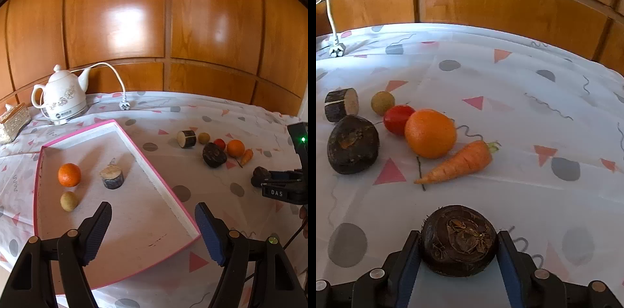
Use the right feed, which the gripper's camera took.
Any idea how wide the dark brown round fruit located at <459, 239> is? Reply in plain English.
I'd say 4.4cm.
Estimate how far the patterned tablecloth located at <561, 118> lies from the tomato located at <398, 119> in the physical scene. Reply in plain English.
Around 18.0cm, point to point.
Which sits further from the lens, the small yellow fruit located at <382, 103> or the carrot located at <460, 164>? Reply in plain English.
That's the small yellow fruit.
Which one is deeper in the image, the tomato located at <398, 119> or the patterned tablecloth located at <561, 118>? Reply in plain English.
the patterned tablecloth
